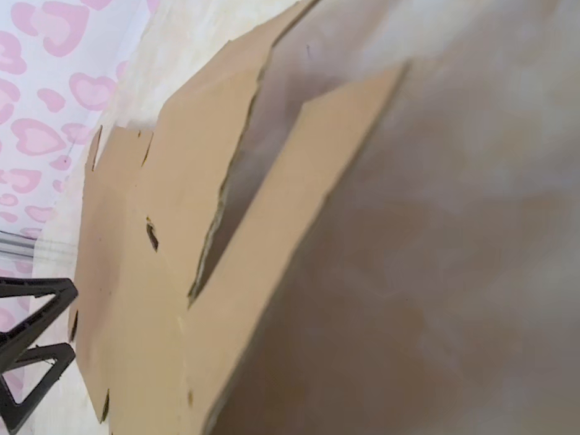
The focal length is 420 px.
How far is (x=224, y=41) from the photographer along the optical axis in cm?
29.0

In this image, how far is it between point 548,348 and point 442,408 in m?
0.032

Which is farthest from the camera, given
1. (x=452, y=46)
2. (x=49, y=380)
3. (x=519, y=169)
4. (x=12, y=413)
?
(x=49, y=380)

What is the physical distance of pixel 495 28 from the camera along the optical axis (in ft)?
0.519

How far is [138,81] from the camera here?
403mm

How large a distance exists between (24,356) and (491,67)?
13.13 inches

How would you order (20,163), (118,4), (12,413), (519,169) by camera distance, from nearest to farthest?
(519,169) < (12,413) < (118,4) < (20,163)

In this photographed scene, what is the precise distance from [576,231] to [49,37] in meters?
0.495

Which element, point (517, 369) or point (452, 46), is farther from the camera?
point (452, 46)

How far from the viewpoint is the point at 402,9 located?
18.7 centimetres

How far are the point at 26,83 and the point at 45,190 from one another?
0.209m

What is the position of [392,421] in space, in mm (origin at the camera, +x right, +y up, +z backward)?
(33, -65, -148)

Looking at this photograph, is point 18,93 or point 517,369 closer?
point 517,369

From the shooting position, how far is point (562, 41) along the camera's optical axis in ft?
0.471

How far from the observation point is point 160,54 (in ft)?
1.226

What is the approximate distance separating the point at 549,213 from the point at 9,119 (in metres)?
0.588

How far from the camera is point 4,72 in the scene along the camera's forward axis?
449 millimetres

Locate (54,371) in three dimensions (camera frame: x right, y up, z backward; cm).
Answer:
(-19.5, -12.0, -30.3)

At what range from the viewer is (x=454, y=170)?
0.156 meters

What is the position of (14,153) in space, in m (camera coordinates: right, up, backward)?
(-0.406, 0.093, -0.551)

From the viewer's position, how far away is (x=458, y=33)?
167 millimetres

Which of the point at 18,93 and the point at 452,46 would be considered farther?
the point at 18,93

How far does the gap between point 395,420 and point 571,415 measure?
0.047m
